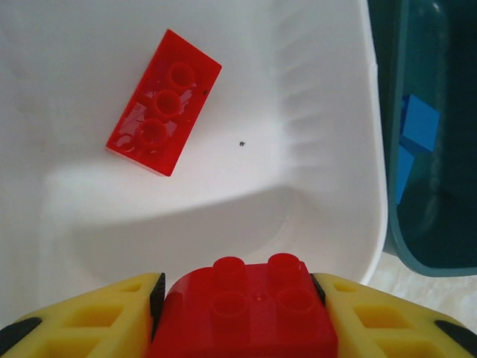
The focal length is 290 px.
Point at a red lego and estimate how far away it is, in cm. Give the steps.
Location: (151, 132)
Endpoints: (137, 161), (194, 47)
Size in pixels = √((194 − 137)² + (161 − 47)²) = 127 px
Real size ≈ 6.2 cm
Distance = focal length × real size ÷ size in pixels = 290 × 6.2 ÷ 127 = 14.2 cm
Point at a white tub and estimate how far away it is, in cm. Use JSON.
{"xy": [92, 220], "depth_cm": 14.4}
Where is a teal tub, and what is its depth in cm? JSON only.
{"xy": [425, 37], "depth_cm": 26.2}
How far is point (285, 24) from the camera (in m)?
0.180
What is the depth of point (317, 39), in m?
0.163
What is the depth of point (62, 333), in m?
0.058
